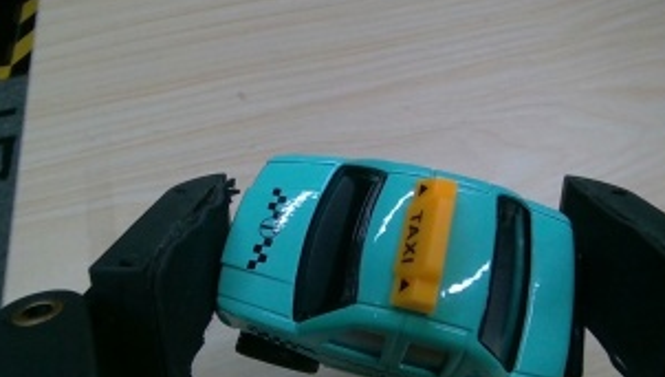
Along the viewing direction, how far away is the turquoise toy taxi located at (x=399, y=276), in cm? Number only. 6.9
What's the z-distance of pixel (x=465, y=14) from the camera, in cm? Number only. 23.3
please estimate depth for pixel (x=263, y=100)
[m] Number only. 0.207
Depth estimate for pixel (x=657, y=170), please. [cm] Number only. 17.5
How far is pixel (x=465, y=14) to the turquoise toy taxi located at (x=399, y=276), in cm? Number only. 20.0
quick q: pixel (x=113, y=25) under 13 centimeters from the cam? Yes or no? No.
